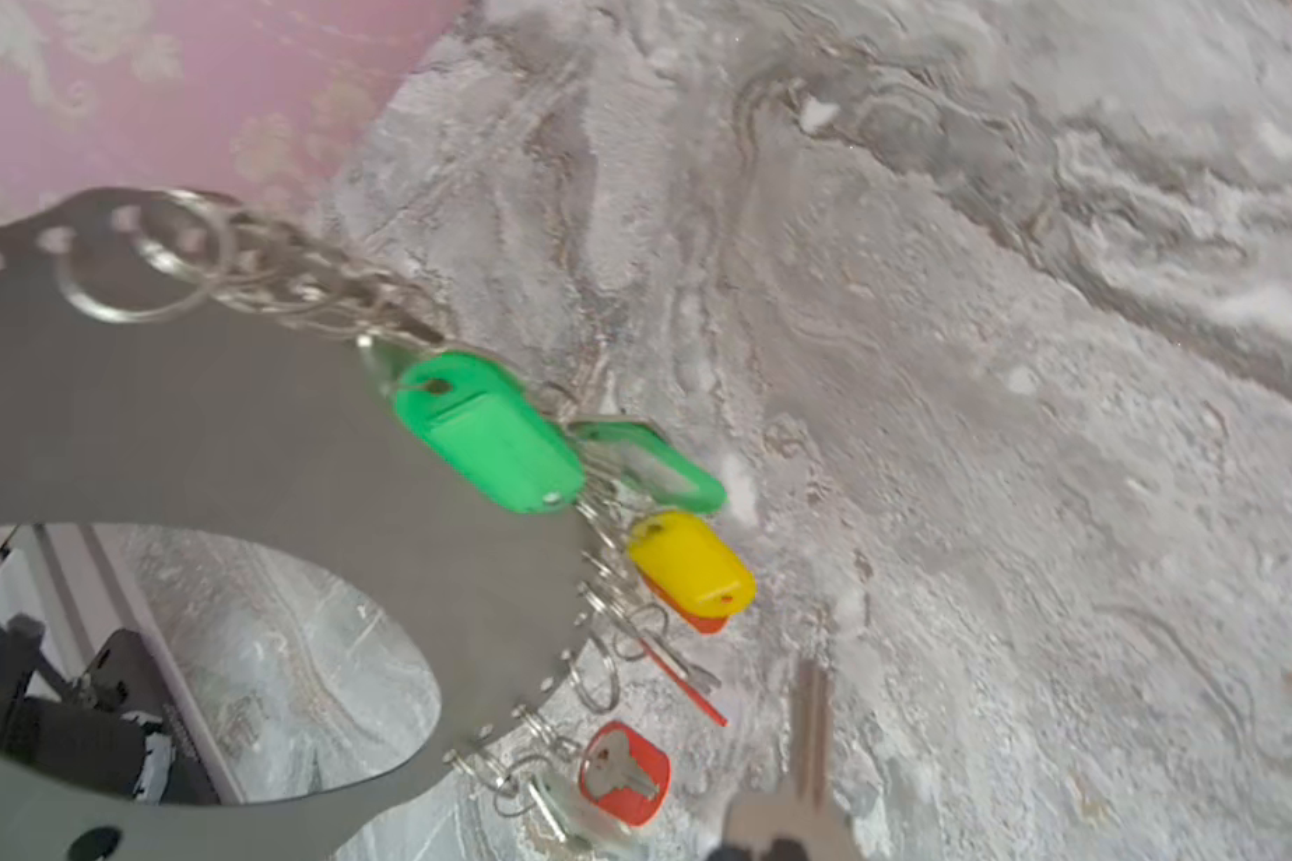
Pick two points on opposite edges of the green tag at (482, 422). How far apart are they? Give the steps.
Physical span ≈ 4.3 cm
Opposite edges: (415, 363), (572, 500)
Span in the image = sqrt((572 - 415)^2 + (500 - 363)^2) = 208 px
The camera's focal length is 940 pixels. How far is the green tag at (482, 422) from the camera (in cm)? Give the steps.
Distance from the camera = focal length * physical span / span in the image = 940 * 4.3 / 208 = 19.4 cm
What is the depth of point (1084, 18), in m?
0.39
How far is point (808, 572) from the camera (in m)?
0.34
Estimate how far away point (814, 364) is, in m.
0.38
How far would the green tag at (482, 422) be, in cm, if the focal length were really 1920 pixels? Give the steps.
Distance from the camera = focal length * physical span / span in the image = 1920 * 4.3 / 208 = 39.7 cm
